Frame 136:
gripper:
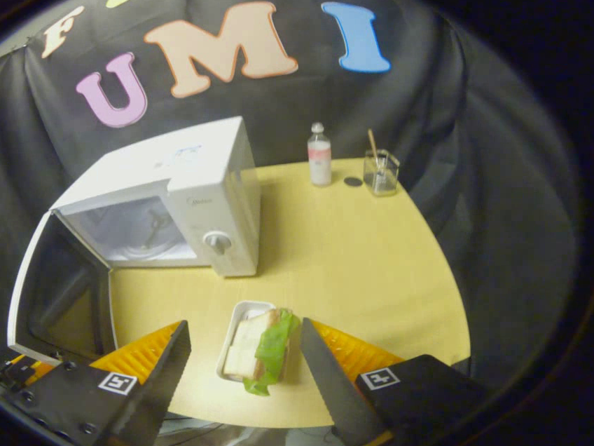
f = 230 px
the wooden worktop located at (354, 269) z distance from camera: 0.415m
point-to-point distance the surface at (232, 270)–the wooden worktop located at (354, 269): 0.232m
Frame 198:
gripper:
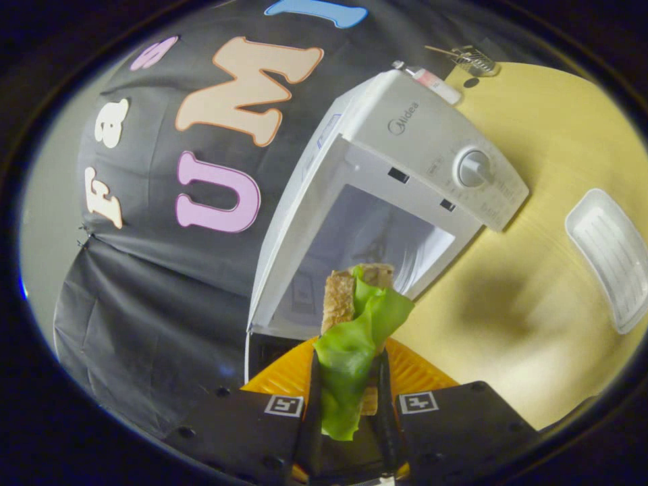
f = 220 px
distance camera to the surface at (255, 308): 0.305m
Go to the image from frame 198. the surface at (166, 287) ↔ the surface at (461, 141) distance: 1.029m
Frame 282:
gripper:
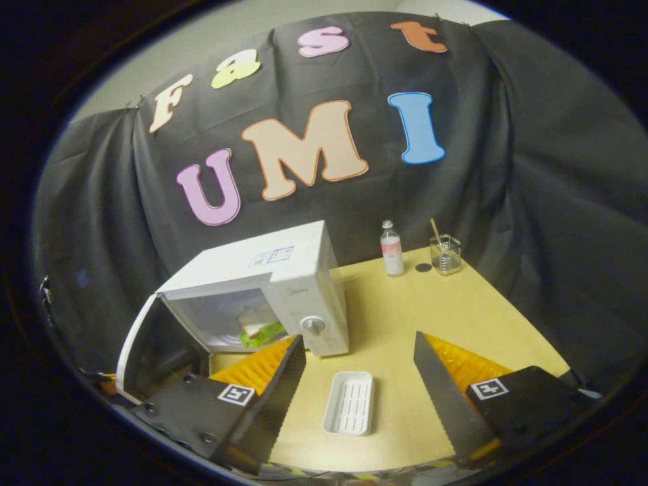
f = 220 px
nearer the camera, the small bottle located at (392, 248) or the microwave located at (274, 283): the microwave
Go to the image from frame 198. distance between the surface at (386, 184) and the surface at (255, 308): 0.267m
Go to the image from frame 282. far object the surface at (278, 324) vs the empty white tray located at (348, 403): the surface at (278, 324)
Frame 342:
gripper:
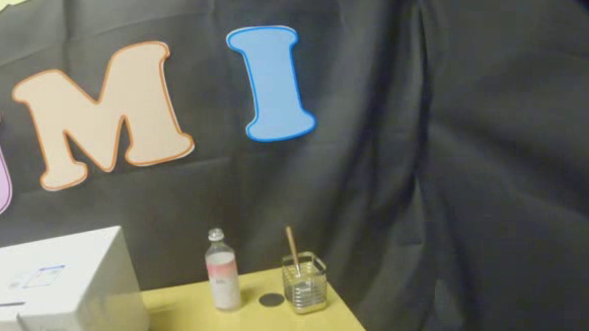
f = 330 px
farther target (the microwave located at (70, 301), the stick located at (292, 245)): the stick
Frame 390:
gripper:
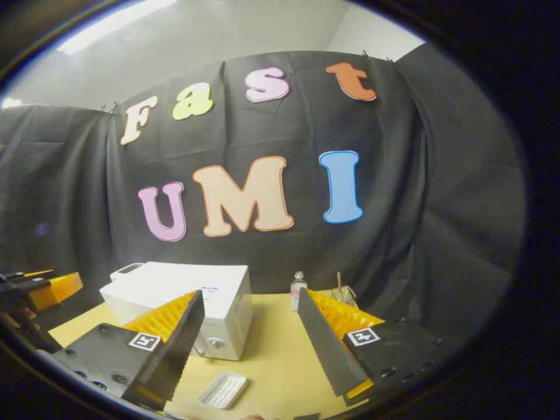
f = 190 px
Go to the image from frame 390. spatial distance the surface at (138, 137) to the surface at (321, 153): 0.857m
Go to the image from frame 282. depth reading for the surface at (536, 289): 0.547m
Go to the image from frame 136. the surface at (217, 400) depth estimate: 0.232m
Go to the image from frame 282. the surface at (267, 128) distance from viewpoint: 0.596m
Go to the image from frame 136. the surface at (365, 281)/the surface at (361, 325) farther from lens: the surface at (365, 281)
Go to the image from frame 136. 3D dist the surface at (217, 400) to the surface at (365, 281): 0.353m
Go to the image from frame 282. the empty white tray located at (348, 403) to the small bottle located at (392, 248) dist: 0.474m
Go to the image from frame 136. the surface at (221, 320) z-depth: 0.351m
